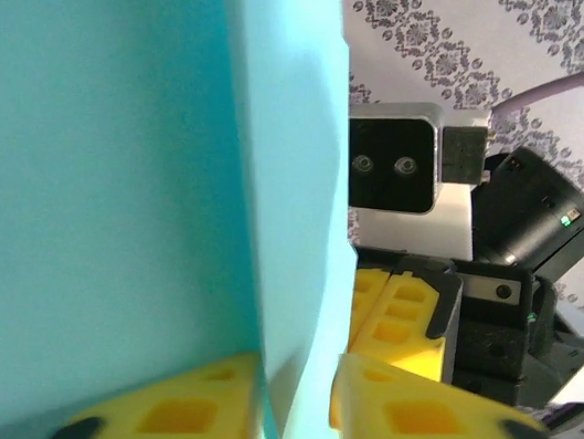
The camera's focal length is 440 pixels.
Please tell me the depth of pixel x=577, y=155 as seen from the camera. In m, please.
roughly 0.606 m
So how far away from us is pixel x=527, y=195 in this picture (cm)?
roughly 22.7 cm
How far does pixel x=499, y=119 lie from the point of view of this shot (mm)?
roughly 612 mm
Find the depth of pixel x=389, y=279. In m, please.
roughly 0.167 m
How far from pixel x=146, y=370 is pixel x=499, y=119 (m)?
roughly 0.645 m
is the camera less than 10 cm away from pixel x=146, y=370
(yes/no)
yes
